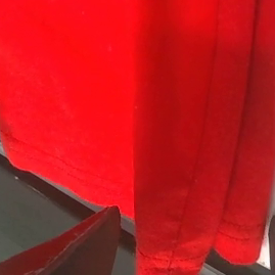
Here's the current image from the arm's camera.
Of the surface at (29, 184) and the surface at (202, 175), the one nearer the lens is the surface at (202, 175).
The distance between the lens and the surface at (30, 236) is 30.0 cm.
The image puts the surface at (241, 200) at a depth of 14.2 cm.
